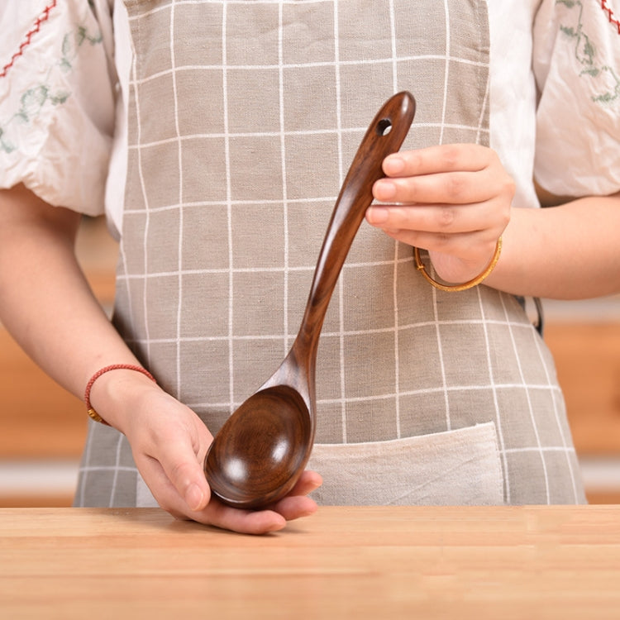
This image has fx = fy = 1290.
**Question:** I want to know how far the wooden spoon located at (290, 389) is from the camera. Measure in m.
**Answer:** The wooden spoon located at (290, 389) sits about 0.812 metres away.

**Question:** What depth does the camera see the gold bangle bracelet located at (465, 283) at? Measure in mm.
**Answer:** The depth is 896 millimetres.

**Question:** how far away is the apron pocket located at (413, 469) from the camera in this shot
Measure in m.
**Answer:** I'd say 0.919 metres.

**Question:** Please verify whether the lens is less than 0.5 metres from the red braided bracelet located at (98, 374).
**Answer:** No.

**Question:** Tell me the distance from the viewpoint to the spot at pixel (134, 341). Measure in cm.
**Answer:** Looks like 100.3 centimetres.

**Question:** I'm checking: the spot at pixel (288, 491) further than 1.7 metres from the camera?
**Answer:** No.

